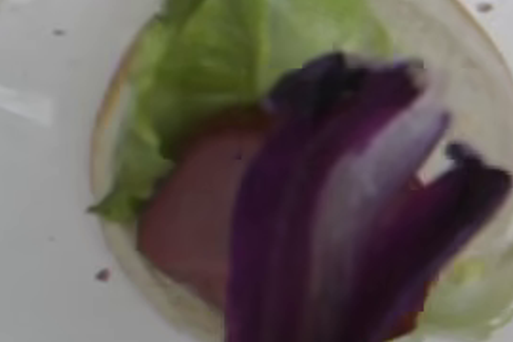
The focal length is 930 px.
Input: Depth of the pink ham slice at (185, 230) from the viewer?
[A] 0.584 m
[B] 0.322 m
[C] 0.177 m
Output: C
